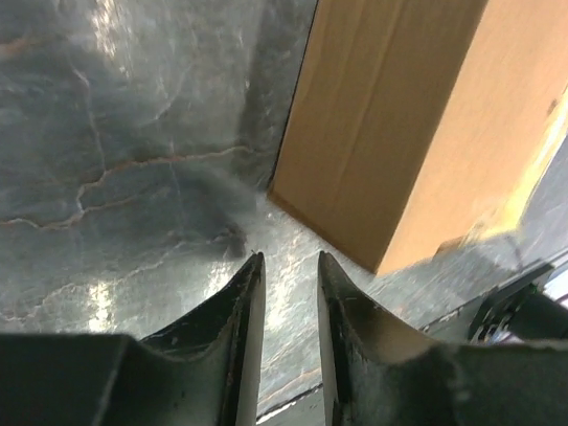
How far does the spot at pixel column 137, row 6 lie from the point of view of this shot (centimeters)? 8.9 cm
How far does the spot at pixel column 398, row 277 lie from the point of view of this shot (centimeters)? 25.0 cm
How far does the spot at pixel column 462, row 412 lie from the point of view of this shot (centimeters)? 3.0 cm
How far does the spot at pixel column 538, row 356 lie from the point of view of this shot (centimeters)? 3.2 cm
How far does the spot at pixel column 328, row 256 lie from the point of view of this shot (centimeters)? 14.2 cm
